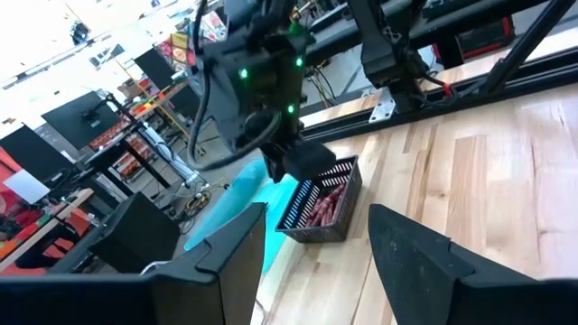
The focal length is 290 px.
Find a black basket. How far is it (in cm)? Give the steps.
Pixel: (346, 163)
Edge pixels: (305, 242), (349, 157)
Size in the image = sqrt((349 - 305)**2 + (242 - 157)**2) = 96 px
True size ~ 16.3 cm
Distance = focal length * true size / size in the image = 290 * 16.3 / 96 = 49.2 cm
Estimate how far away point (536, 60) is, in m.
0.477
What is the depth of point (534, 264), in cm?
28.0
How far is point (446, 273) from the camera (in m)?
0.062
